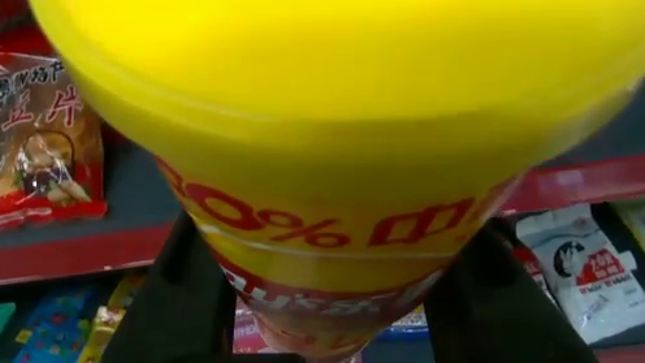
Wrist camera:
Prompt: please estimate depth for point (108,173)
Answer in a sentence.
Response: In camera coordinates, point (108,173) has a depth of 0.489 m.

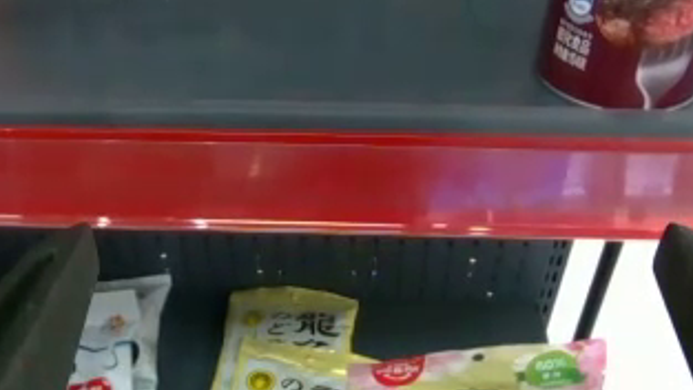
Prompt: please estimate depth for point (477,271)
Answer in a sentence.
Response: In camera coordinates, point (477,271) has a depth of 0.758 m.

